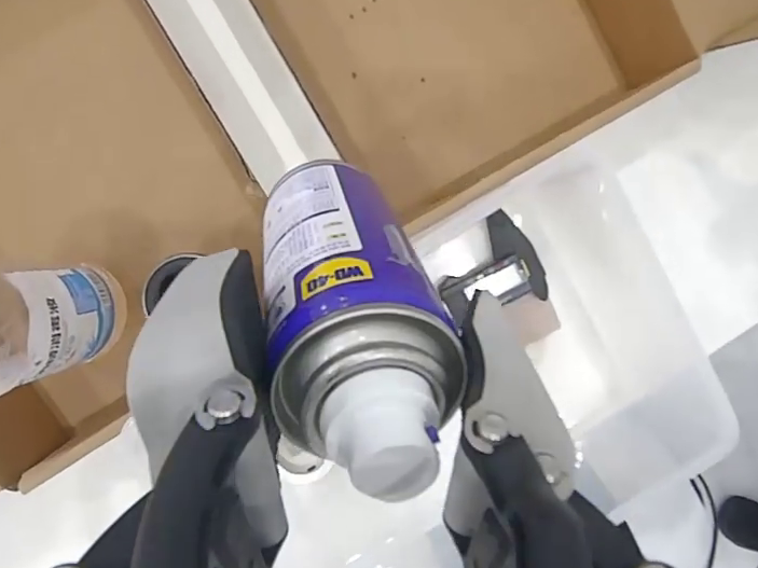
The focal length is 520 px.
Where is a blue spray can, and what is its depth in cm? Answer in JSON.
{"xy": [350, 315], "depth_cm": 10.5}
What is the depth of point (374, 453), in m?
0.095
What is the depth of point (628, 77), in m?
0.353
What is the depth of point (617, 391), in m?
0.386
